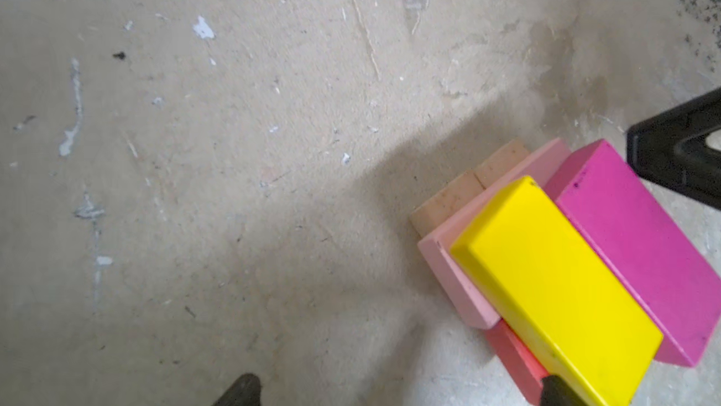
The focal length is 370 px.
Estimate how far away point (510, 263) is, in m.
0.097
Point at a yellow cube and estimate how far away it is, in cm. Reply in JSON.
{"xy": [563, 301], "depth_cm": 9.9}
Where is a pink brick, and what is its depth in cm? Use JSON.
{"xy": [596, 188], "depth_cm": 11.0}
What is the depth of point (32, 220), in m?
0.107
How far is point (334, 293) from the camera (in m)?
0.125
